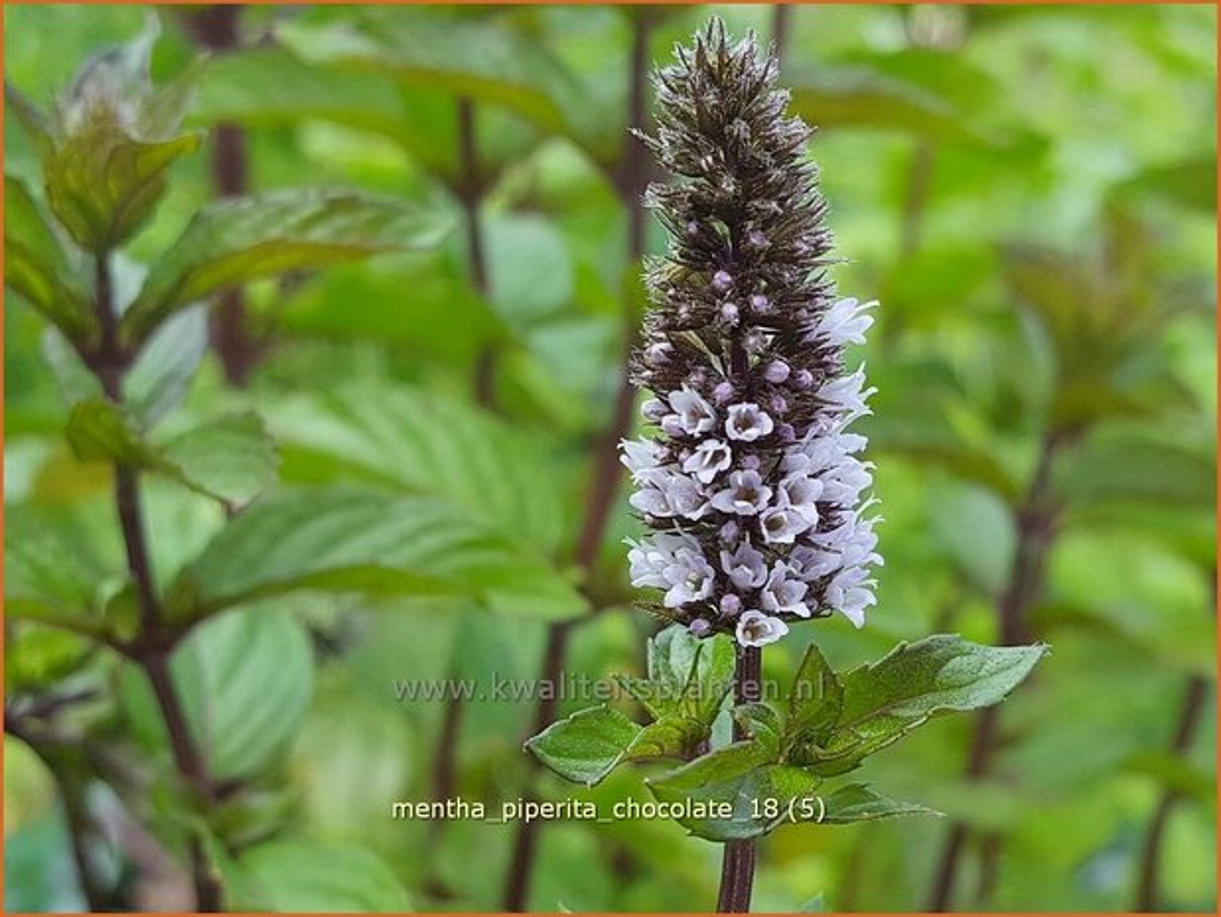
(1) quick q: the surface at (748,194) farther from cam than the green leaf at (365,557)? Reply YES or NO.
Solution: NO
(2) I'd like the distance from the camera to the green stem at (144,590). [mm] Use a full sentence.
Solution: The green stem at (144,590) lies at roughly 208 millimetres from the camera.
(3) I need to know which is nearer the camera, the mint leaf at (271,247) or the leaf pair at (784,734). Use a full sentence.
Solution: Comparing the mint leaf at (271,247) with the leaf pair at (784,734), the nearer to the camera is the leaf pair.
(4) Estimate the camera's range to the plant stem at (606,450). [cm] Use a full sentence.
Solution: The plant stem at (606,450) appears at a camera distance of 25.9 centimetres.
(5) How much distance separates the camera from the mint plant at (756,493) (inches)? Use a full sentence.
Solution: The range from the camera to the mint plant at (756,493) is 6.2 inches.
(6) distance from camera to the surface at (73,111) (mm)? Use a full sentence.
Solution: Relative to the camera, the surface at (73,111) sits at a depth of 203 millimetres.
